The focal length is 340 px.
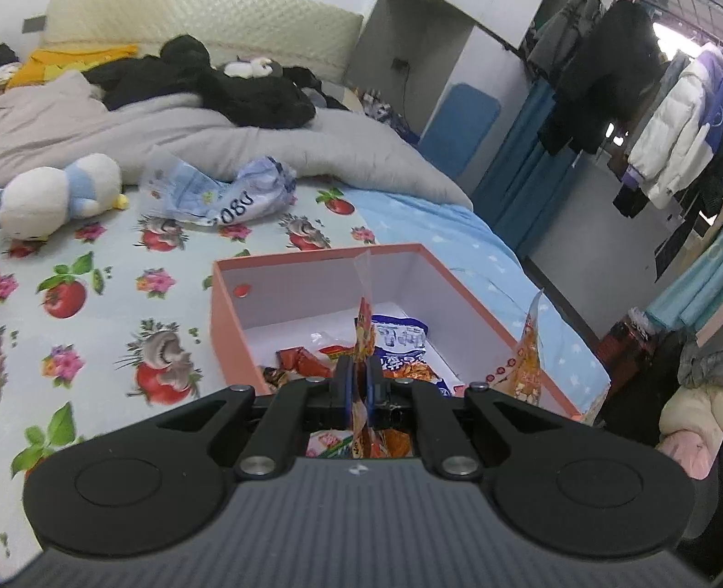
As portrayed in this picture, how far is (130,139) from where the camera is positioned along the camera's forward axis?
48.9 centimetres

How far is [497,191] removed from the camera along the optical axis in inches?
90.06

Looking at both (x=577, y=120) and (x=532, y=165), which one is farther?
(x=532, y=165)

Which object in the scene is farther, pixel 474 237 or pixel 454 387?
pixel 474 237

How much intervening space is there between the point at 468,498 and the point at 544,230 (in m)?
2.50

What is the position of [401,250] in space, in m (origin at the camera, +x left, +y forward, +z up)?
(-0.057, 0.486, 0.063)

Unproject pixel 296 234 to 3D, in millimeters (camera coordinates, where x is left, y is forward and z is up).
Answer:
(118, 612, 109)

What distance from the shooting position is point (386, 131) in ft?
3.62

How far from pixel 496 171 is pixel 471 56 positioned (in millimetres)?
934

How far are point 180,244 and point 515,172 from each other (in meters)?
2.31

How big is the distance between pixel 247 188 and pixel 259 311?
0.25m

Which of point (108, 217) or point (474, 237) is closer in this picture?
point (108, 217)

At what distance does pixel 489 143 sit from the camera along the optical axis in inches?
83.17

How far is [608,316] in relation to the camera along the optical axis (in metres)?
1.81

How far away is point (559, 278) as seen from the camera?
210.5 centimetres

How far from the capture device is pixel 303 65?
1.59 meters

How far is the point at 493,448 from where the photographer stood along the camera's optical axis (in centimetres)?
7.2

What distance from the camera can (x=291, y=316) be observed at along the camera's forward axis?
1.484 ft

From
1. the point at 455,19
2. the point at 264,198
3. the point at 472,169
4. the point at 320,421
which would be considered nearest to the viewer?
the point at 320,421

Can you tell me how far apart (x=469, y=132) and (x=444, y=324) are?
1475mm

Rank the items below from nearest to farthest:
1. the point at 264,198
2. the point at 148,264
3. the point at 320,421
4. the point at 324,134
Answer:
the point at 320,421, the point at 148,264, the point at 264,198, the point at 324,134

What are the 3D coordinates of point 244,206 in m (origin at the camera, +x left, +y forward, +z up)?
(0.198, 0.542, 0.147)

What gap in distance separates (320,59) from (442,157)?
910 millimetres
